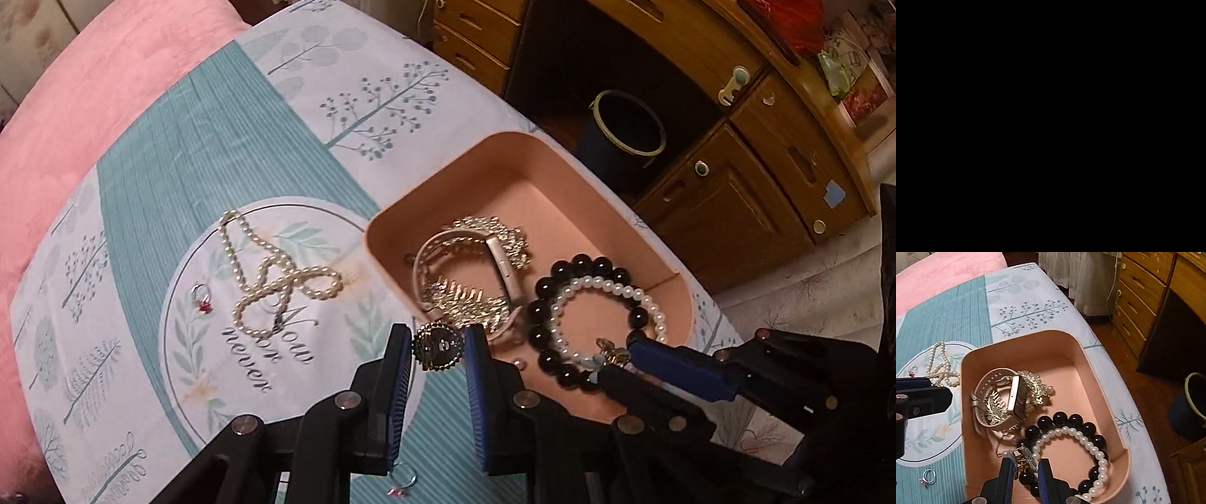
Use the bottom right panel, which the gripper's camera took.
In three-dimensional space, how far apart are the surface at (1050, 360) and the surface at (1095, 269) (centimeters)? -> Close to 97.1 cm.
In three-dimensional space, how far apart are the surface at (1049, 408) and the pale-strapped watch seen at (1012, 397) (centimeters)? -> Close to 4.8 cm.
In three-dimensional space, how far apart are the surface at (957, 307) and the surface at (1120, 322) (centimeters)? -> Close to 94.4 cm.
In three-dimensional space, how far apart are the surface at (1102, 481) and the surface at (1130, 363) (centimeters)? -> Close to 104.7 cm.
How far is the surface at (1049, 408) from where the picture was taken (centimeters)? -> Around 20.7 cm.
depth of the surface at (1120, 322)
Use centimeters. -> Its depth is about 106.1 cm.
